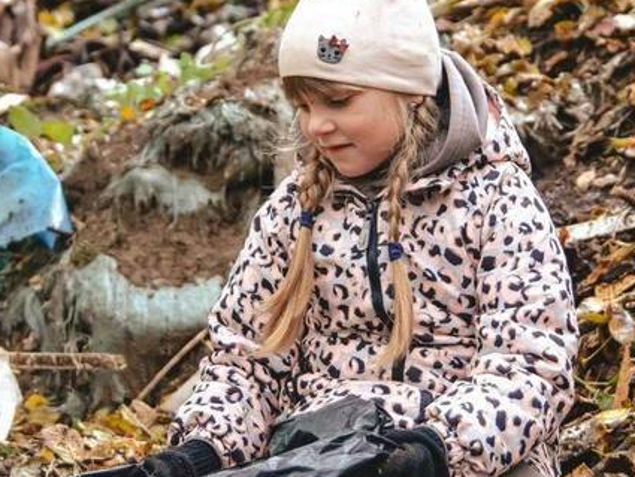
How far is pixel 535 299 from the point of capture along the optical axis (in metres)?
2.88

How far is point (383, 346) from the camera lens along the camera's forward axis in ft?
10.2

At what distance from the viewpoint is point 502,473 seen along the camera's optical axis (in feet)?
9.41

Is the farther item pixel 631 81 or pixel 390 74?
pixel 631 81

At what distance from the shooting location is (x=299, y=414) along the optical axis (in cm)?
296

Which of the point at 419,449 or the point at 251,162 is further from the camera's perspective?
the point at 251,162

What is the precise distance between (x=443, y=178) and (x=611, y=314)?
1247 mm

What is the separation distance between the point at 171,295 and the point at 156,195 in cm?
53

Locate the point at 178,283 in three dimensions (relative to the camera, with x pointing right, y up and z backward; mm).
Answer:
(-511, -165, -5138)

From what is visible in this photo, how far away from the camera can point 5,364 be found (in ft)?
16.1

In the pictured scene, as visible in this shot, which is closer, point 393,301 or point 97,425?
point 393,301

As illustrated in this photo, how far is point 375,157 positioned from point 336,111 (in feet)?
0.46

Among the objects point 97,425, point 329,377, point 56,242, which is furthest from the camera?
point 56,242

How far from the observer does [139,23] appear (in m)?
8.67

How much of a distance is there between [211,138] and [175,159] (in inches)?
7.7

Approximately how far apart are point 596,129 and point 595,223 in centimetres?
65

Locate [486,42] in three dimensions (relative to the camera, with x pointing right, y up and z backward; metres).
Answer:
(0.68, 0.79, -5.64)

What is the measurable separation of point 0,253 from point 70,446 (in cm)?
138

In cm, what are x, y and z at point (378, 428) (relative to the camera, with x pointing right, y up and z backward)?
(12, -38, -277)

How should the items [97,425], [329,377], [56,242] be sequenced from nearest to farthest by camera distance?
[329,377]
[97,425]
[56,242]

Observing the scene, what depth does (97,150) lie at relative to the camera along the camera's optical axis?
5.96 metres

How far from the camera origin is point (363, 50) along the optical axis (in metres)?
2.96

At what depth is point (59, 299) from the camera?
5248 millimetres
